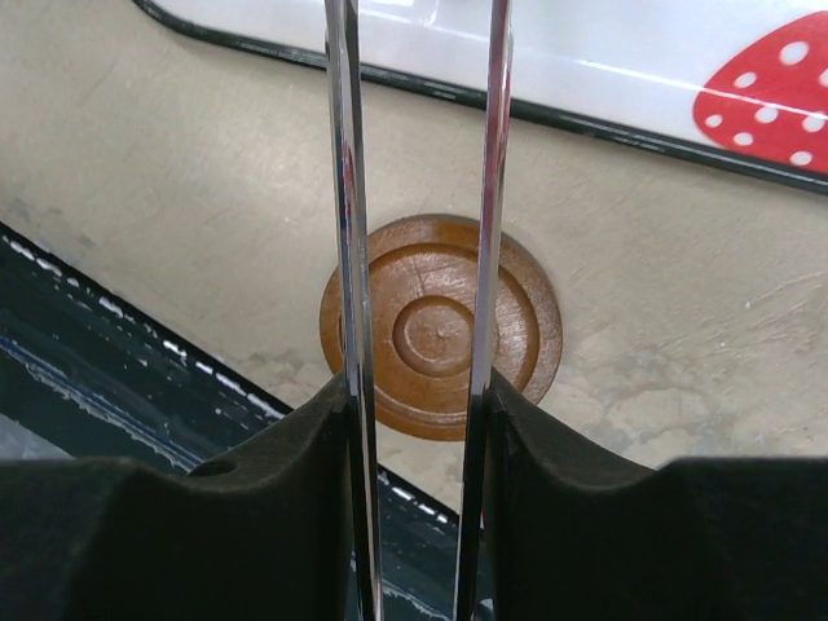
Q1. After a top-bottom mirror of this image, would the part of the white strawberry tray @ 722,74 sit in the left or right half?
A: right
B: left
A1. A

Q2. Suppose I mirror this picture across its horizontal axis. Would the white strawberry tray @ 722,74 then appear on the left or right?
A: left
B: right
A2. B

